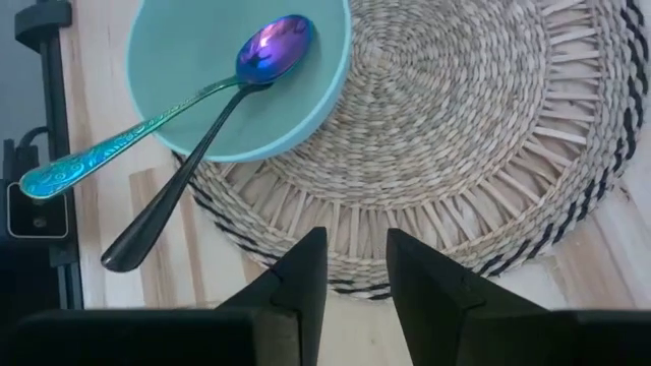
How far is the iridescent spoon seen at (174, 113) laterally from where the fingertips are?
108 millimetres left

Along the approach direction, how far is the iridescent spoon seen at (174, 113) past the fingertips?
about 114 millimetres

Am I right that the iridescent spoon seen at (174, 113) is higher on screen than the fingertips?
yes

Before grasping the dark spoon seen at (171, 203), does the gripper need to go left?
yes

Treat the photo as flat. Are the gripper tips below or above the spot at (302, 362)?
above

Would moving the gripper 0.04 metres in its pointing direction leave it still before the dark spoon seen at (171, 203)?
yes

